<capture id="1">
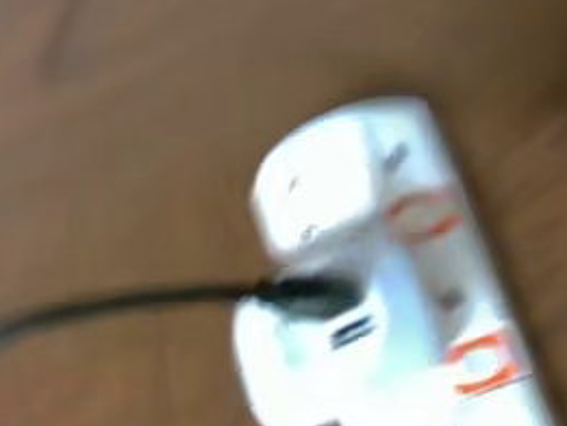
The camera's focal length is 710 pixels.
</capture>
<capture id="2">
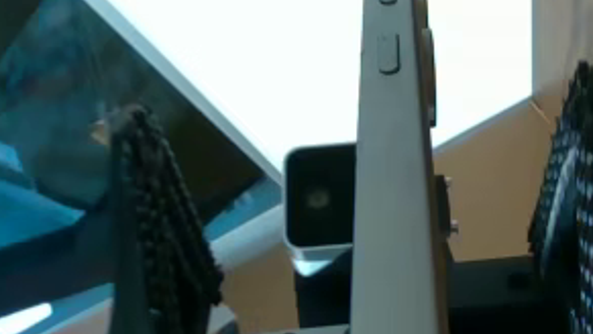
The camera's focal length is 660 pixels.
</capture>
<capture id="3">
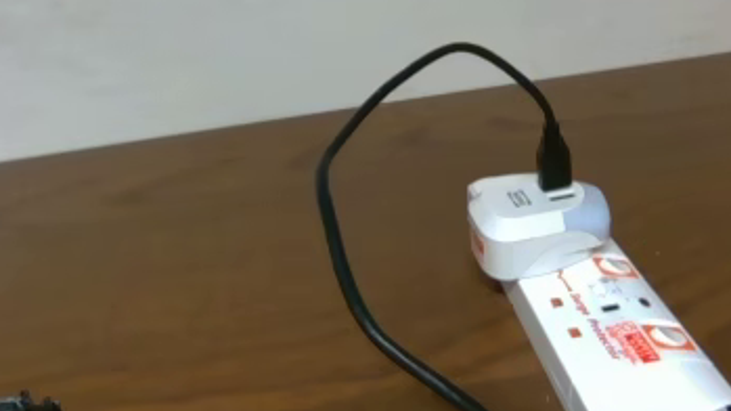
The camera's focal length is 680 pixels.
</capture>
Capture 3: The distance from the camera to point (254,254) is 43.6 cm.
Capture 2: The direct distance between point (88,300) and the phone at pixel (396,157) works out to 96.0 cm.
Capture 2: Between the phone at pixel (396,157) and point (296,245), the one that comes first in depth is the phone at pixel (396,157).
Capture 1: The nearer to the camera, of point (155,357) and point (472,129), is point (472,129).
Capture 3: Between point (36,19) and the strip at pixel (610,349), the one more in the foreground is the strip at pixel (610,349).
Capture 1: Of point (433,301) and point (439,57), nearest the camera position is point (433,301).
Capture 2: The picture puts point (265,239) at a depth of 94.5 cm.
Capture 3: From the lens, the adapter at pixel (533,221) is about 33.7 cm away.
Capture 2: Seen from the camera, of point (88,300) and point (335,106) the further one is point (88,300).
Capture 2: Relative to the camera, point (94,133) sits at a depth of 72.9 cm.
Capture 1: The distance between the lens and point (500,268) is 24.1 cm.
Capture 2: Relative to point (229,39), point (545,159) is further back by 25.4 cm.
